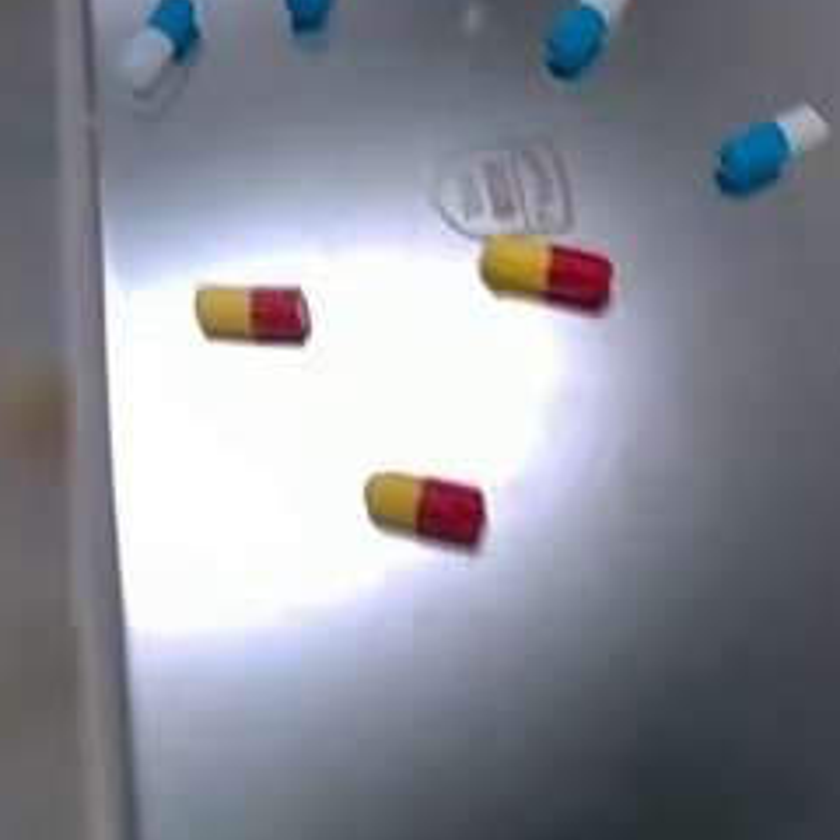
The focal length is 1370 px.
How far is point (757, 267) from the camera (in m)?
0.235
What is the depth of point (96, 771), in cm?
19.9
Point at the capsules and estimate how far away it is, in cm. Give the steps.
Pixel: (551, 271)
Edges: (480, 258), (610, 286)
Apparent size = sqrt((610 - 480)**2 + (286 - 258)**2) = 133 px
Actual size ~ 2.2 cm
Depth = focal length * actual size / apparent size = 1370 * 2.2 / 133 = 22.7 cm
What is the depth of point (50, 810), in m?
0.188
